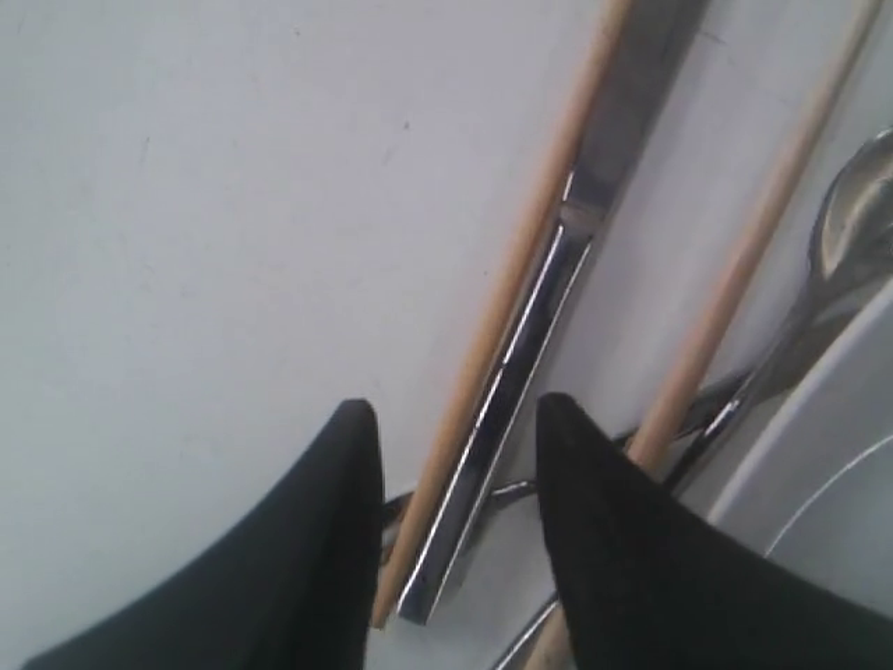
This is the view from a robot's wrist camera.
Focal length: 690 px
Would a person facing the camera see the steel knife located at (565, 264) to the right of the spoon located at (854, 207)? yes
Were the spoon located at (854, 207) moved across to the gripper's other side, would it appear right of the gripper in the image? no
